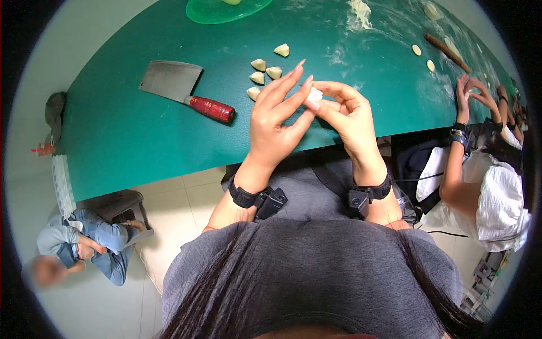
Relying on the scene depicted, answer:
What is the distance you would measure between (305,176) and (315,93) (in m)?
0.266

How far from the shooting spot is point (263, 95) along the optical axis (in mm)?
226

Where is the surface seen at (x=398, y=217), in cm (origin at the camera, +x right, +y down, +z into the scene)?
(25.2, 9.4, 26.6)

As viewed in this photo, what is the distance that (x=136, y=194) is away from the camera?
3.310 ft

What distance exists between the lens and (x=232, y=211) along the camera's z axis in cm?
31.6

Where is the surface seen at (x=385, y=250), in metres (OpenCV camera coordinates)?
(0.144, 0.101, 0.164)

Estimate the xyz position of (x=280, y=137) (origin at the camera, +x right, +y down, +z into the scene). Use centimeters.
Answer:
(1.4, -4.3, 23.4)

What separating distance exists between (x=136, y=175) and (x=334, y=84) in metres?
0.455

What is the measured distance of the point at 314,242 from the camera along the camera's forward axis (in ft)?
0.691

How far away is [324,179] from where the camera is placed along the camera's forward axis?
1.401 ft

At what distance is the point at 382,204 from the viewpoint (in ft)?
0.846

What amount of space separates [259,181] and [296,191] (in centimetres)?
10.0

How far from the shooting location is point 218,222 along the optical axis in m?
0.326

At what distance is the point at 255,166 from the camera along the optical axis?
26.6 centimetres

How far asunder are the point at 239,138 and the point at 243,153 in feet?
0.090

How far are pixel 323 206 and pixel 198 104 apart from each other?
11.83 inches

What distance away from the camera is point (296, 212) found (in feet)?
1.090

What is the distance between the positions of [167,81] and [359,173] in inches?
16.39
